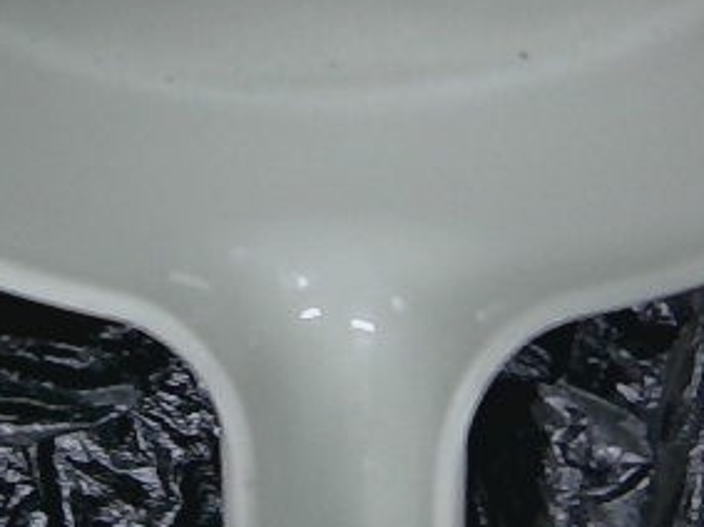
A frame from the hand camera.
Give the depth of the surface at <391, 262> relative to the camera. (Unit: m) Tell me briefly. The camera sees the surface at <391, 262> at a depth of 0.16m.
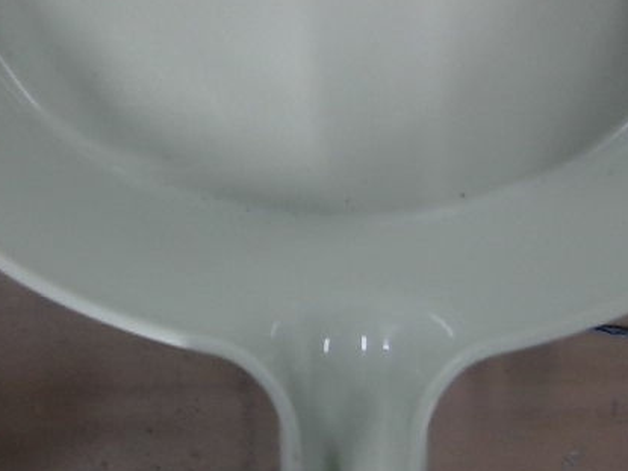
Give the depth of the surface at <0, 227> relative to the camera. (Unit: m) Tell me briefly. The camera sees the surface at <0, 227> at a depth of 0.14m.
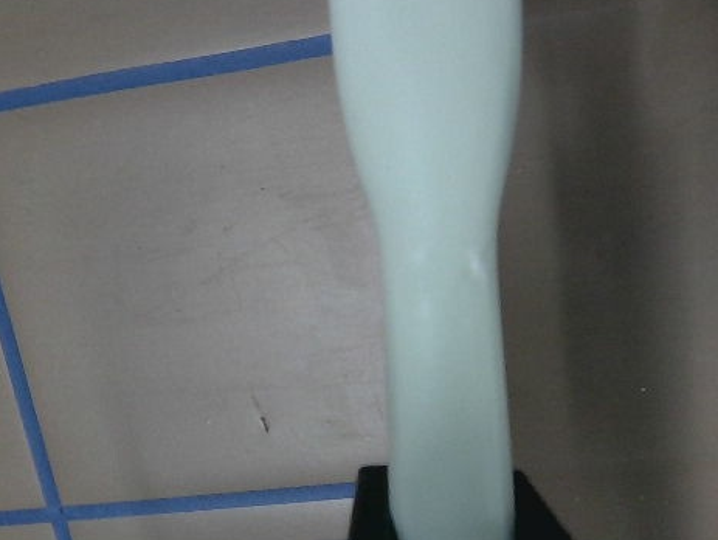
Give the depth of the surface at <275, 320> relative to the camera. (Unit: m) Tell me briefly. The camera sees the surface at <275, 320> at a depth of 0.39m.
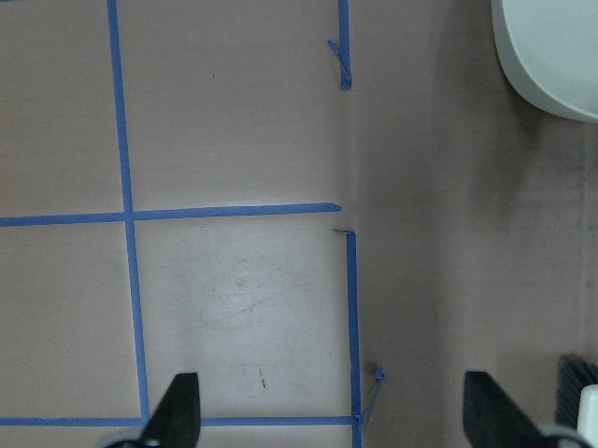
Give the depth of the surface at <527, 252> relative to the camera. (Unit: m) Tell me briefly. The camera sees the surface at <527, 252> at a depth of 0.45m.
